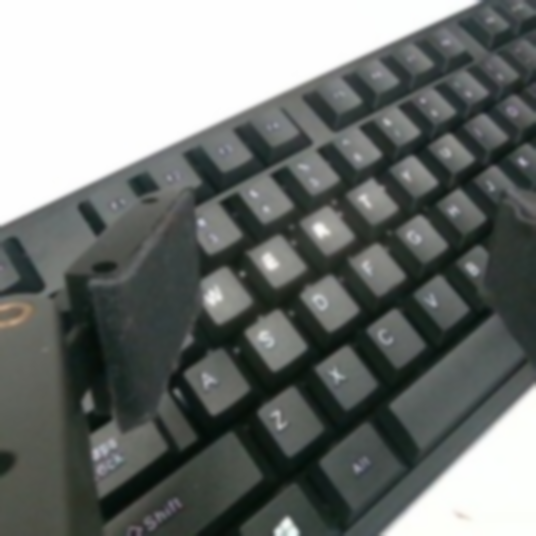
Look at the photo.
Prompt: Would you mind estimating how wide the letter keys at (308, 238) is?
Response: 15 mm

